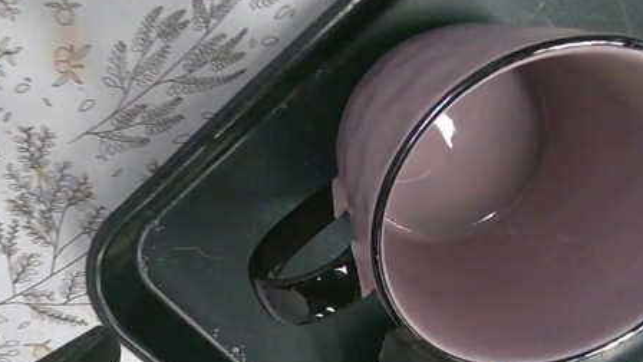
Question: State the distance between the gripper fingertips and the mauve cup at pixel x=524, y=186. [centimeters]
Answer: 12

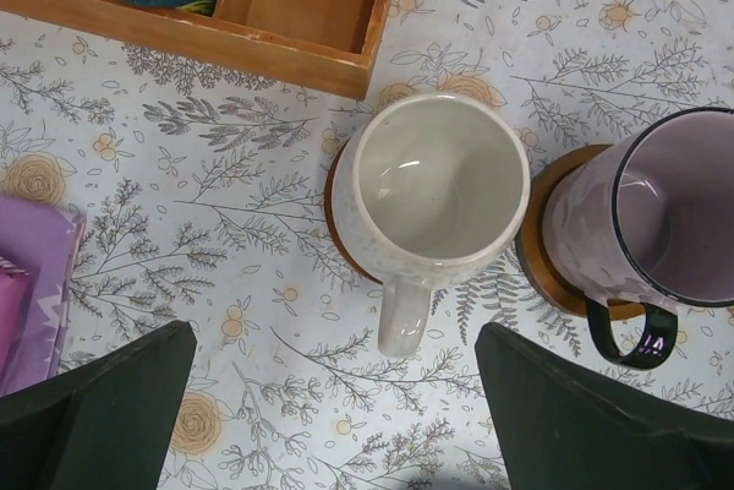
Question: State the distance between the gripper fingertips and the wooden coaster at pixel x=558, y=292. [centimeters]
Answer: 19

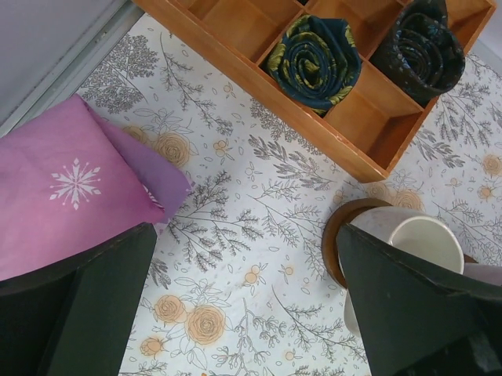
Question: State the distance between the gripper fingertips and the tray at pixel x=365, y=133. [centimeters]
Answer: 26

